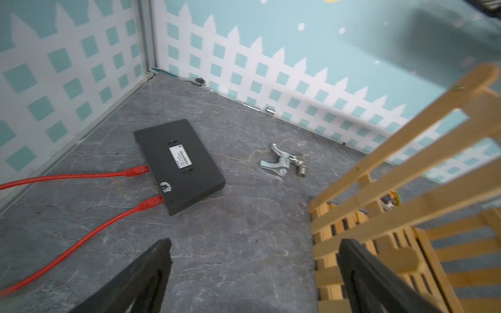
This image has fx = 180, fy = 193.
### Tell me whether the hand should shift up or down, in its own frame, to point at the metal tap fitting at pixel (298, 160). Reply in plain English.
For pointing at the metal tap fitting at pixel (298, 160), the required vertical shift in the end effector's frame is down.

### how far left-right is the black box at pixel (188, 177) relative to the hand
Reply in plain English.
For the fingers to line up with the black box, the hand should shift 0.106m to the left.

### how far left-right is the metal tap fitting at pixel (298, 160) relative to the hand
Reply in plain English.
For the fingers to line up with the metal tap fitting at pixel (298, 160), the hand should shift 0.105m to the right.

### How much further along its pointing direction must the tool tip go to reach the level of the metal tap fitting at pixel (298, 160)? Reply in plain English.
Along where the gripper points, the separation between its tips and the metal tap fitting at pixel (298, 160) is 0.288m.

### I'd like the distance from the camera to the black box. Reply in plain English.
The range from the camera to the black box is 0.290m.

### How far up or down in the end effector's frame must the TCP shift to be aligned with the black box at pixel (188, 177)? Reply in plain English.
In the end effector's frame, the vertical correction needed to align with the black box at pixel (188, 177) is 0.079m down.

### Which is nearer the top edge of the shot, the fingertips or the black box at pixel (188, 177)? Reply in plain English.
The black box at pixel (188, 177) is nearer the top of the shot than the fingertips.

